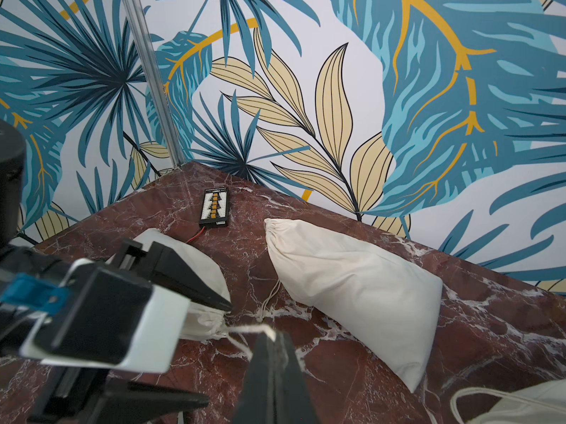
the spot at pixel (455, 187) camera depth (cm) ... 45.9
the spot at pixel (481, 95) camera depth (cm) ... 38.0
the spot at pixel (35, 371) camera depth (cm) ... 34.0
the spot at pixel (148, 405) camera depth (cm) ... 14.9
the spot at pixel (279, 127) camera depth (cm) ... 58.5
